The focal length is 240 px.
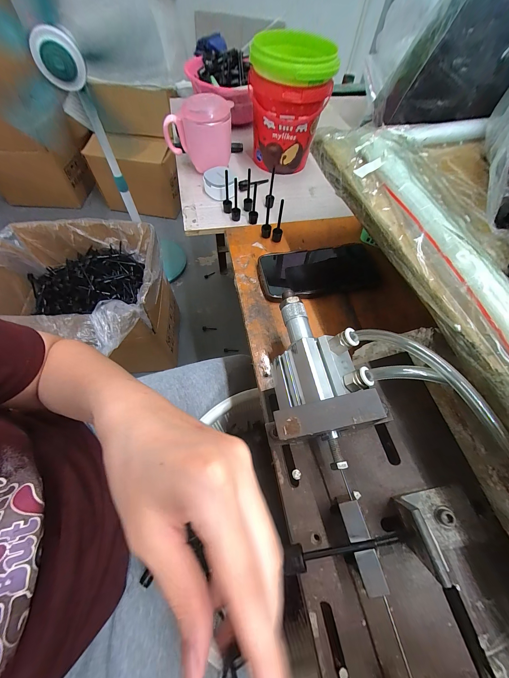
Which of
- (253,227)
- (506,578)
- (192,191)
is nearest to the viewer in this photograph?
(506,578)

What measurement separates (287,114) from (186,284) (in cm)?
94.6

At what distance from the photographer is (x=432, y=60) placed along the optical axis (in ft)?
0.926

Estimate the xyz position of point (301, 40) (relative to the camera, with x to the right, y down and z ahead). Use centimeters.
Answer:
(7.3, -46.2, 37.8)

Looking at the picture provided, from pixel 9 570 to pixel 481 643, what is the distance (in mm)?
317

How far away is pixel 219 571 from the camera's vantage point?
0.313ft

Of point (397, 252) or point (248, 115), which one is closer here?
point (397, 252)

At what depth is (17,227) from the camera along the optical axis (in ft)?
2.441

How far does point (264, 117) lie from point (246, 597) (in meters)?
0.545

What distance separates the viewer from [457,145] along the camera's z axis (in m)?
0.267

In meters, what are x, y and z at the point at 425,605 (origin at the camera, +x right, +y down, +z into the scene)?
(0.114, 0.179, 0.164)

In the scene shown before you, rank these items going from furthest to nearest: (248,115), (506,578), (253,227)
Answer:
(248,115) → (253,227) → (506,578)

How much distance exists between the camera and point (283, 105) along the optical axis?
369mm

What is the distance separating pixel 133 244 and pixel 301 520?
2.865ft

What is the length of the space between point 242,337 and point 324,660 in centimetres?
98.0

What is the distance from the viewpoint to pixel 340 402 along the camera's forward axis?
16.3 cm

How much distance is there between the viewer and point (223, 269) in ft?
4.088

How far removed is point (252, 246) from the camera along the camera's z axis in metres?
0.373

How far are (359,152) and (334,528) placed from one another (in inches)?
13.32

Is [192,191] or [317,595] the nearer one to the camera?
[317,595]

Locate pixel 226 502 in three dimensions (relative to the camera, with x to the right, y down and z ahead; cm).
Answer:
(-1.2, 6.9, 10.4)

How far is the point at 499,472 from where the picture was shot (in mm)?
192
